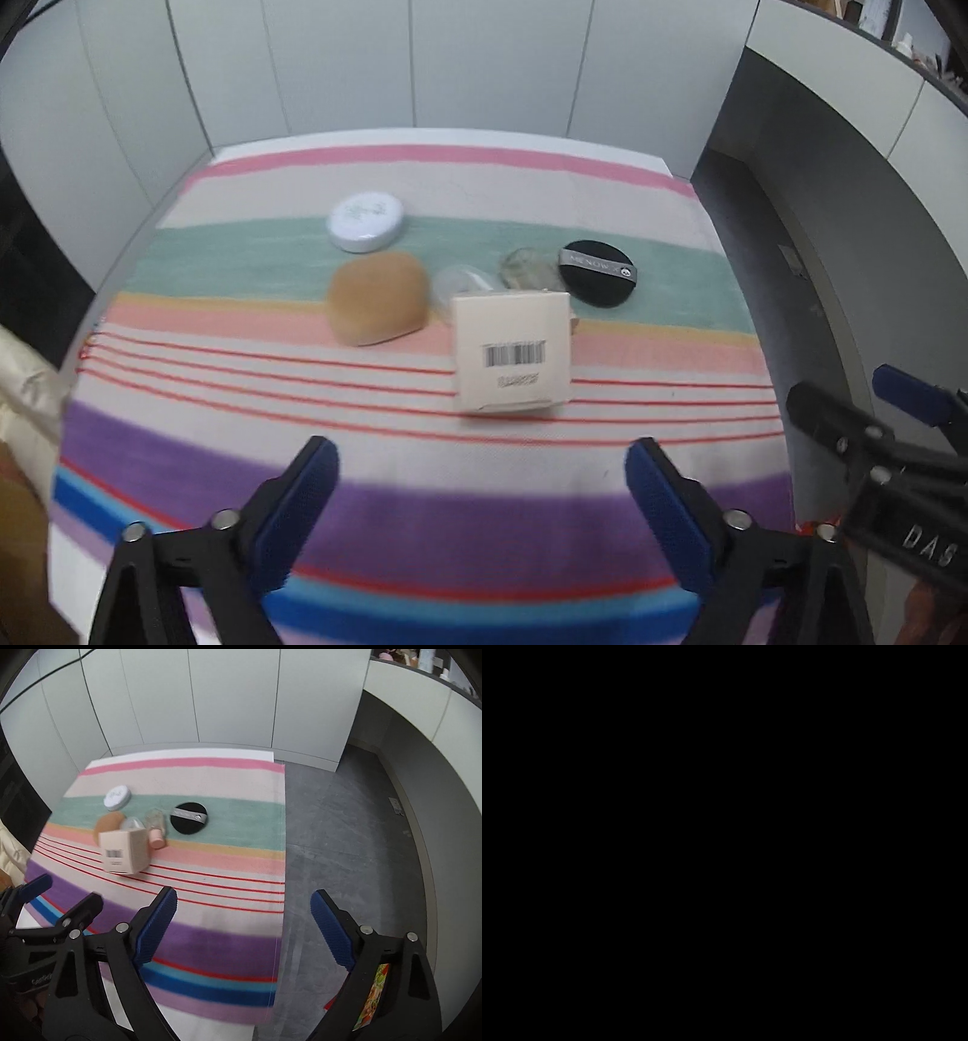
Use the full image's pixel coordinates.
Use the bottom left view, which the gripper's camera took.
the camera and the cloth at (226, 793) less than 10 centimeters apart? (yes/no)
no
